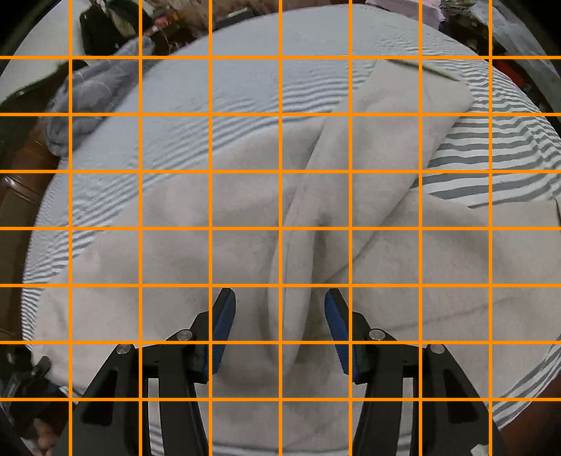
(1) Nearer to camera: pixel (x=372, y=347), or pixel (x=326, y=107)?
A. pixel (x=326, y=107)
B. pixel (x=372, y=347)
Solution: B
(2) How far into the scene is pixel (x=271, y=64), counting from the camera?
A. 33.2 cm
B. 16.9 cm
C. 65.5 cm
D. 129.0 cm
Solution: A
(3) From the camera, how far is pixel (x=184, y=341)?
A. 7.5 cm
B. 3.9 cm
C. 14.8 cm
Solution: A
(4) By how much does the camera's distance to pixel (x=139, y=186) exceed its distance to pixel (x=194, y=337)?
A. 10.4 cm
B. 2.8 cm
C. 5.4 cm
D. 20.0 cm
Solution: D
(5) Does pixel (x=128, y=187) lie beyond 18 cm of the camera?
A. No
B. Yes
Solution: B
